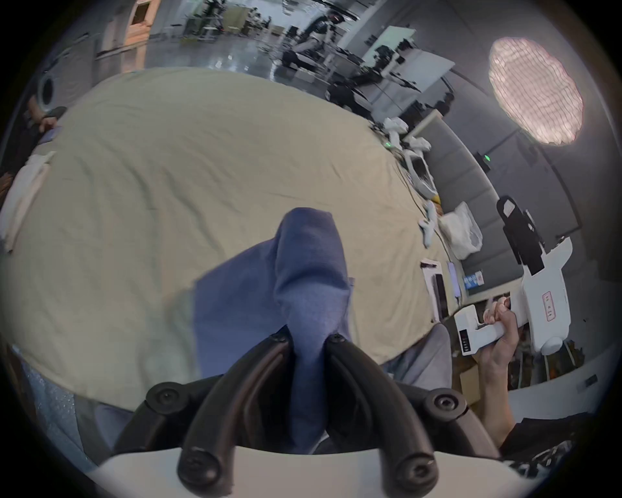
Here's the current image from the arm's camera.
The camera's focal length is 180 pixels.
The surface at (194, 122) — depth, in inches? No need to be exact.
13
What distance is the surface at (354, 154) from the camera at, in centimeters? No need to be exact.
61
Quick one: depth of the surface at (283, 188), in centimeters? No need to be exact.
37
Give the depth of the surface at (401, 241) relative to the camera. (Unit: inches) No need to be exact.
20
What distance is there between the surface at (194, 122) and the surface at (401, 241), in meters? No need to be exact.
0.67
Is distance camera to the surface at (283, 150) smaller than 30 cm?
No.
